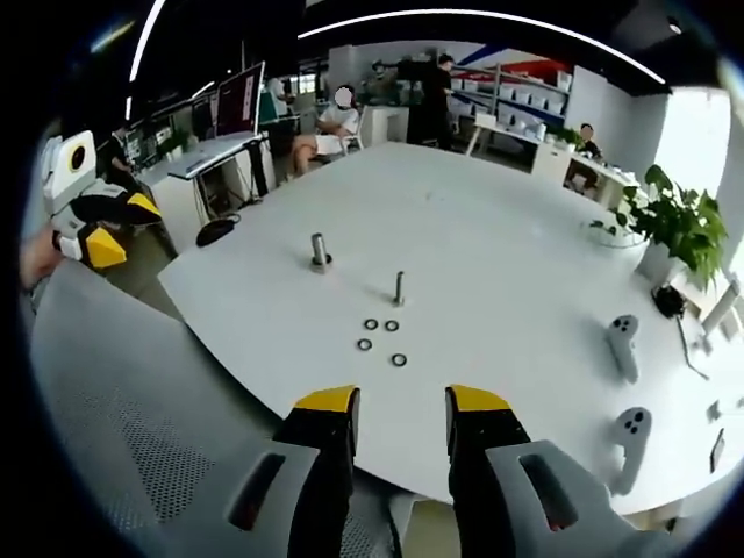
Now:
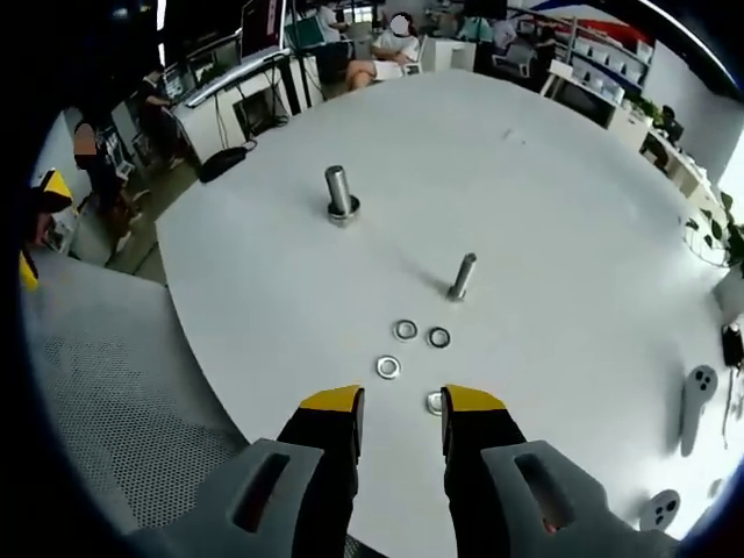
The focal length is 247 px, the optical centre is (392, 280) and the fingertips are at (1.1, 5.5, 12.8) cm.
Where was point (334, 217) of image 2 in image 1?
[315, 267]
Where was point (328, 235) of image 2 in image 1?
[311, 280]
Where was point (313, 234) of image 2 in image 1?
[299, 280]
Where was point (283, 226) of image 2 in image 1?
[279, 275]
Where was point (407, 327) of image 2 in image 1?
[373, 322]
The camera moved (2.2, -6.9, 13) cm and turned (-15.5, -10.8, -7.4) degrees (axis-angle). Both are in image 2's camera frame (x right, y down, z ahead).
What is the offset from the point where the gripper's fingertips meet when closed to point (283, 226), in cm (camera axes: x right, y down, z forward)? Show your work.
Same point in image 1: (279, 275)
Lens distortion: small
With the camera's turn undone = (279, 275) rotated by (15.5, 10.8, 7.4) degrees = (333, 197)
Shift in x = 333 - 283 = 50 px
Pixels from centre = 333 - 392 = -59 px
Depth = (focal length * move right - pixels from centre * move ahead) / shift = (247 * 2.2 - (-59) * 13) / 50 = (543.4 - (-767)) / 50 = 1310.4 / 50 = 26.2 cm
Right of the camera ~ -12.7 cm
Down from the camera ~ -6.3 cm
From the fingertips = (right, down, depth) - fingertips = (-12.7, -6.3, 26.2) - (1.1, 5.5, 12.8) = (-13.8, -11.8, 13.4) cm
If I closed now, would that point be between the fingertips? no
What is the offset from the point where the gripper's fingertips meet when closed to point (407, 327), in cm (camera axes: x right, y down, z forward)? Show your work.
Same point in image 1: (373, 322)
Lens distortion: small
With the camera's turn undone = (373, 322) rotated by (15.5, 10.8, 7.4) degrees = (419, 255)
Shift in y = 255 - 327 = -72 px
Pixels from centre = 255 - 280 = -25 px
Depth = (focal length * move down - pixels from centre * move ahead) / shift = (247 * (-6.9) - (-25) * 13) / (-72) = (-1704.3 - (-325)) / (-72) = -1379.3 / (-72) = 19.2 cm
Right of the camera = (x - centre x) * depth / focal length = (407 - 392) * 19.2 / 247 = 1.2 cm
Down from the camera = (y - centre y) * depth / focal length = (327 - 280) * 19.2 / 247 = 3.7 cm
From the fingertips = (right, down, depth) - fingertips = (1.2, 3.7, 19.2) - (1.1, 5.5, 12.8) = (0.1, -1.8, 6.4) cm
If I closed now, would that point be between the fingertips? no
